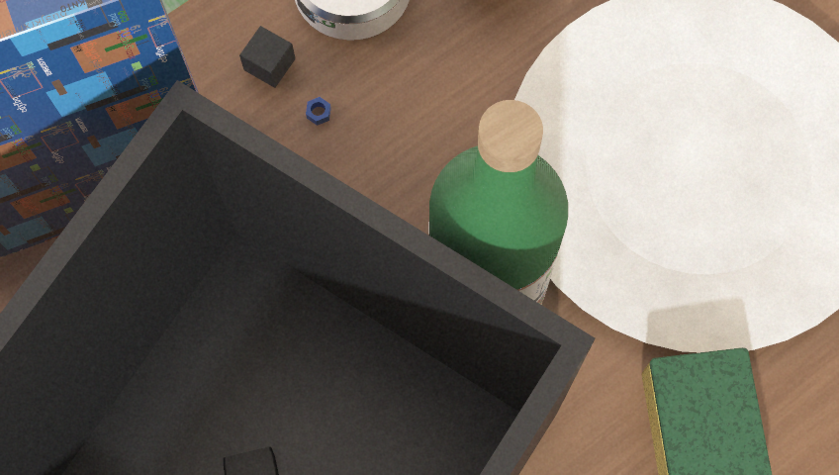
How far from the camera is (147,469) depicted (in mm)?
895

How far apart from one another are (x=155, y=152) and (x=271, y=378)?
0.228 meters

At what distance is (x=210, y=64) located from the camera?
98.2 centimetres

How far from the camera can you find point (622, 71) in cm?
97.2

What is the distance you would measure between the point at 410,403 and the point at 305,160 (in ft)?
0.788

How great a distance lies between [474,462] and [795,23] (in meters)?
0.383

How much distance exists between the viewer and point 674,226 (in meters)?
0.941

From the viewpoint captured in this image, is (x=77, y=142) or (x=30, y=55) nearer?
(x=30, y=55)

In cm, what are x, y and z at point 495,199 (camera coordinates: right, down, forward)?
(3.8, -1.9, 69.3)

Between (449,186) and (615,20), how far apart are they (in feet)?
0.991

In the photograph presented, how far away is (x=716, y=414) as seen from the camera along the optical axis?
34.07 inches

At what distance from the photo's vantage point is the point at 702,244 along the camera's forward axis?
3.072 ft

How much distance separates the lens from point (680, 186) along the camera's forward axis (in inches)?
37.36

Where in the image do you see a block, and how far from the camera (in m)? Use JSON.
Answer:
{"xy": [267, 56], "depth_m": 0.955}

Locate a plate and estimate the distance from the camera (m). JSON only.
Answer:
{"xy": [695, 168], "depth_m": 0.953}

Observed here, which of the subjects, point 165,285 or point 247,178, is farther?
point 165,285

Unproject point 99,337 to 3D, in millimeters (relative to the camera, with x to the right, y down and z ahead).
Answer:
(-188, 59, 815)

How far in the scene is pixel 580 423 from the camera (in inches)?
35.63
